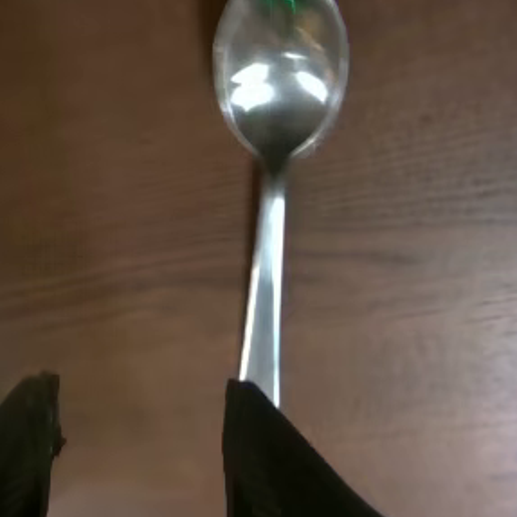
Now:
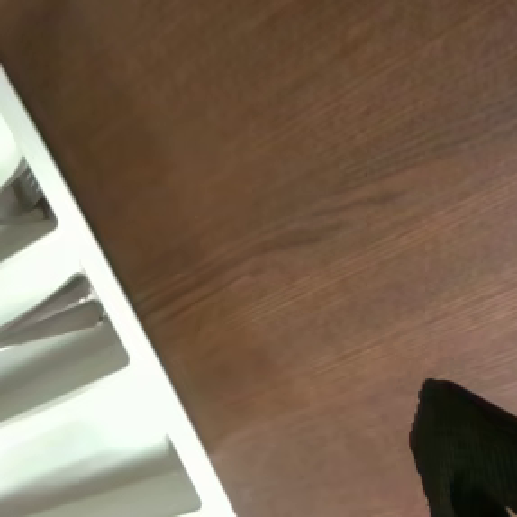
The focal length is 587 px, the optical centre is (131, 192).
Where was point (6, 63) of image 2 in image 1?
out of view
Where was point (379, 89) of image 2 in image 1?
[459, 88]
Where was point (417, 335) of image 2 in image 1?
[368, 446]
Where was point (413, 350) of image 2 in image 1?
[355, 461]
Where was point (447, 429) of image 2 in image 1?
on the gripper
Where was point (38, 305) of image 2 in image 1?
out of view
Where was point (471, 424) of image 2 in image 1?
on the gripper
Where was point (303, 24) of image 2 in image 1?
out of view
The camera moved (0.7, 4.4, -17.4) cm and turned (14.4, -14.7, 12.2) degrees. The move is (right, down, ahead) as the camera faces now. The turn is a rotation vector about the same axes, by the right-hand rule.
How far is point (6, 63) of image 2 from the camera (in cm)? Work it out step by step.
Same point in image 1: out of view, so can't triangulate
Depth by eye ~ 44.9 cm
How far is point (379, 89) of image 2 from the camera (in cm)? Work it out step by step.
Same point in image 1: (459, 88)
Lens distortion: small
With the camera's turn undone = (459, 88) rotated by (-14.4, 14.7, -12.2) degrees = (658, 135)
Shift in x = 658 - 379 = 279 px
Pixels from centre = 658 - 131 = 527 px
Depth = (focal length * move right - pixels from centre * move ahead) / shift = (587 * 0.7 - 527 * (-17.4)) / 279 = (410.9 - (-9169.8)) / 279 = 9580.7 / 279 = 34.3 cm
